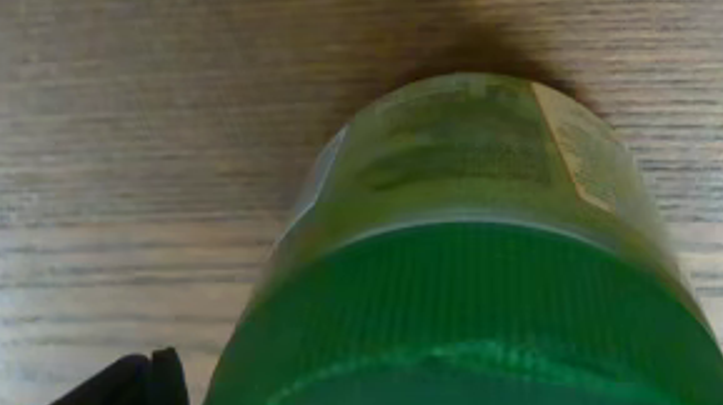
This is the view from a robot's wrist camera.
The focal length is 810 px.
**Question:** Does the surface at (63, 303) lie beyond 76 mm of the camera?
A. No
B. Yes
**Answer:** B.

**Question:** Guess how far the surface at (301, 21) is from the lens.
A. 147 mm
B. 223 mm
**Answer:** A.

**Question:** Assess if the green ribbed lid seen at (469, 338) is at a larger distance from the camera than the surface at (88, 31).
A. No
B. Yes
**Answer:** A.

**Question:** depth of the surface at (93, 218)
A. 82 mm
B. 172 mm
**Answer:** B.

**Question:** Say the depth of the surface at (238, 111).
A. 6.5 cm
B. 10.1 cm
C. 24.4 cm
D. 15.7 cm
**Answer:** D.

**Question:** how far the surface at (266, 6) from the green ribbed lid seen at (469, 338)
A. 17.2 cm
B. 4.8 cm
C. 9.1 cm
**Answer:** C.

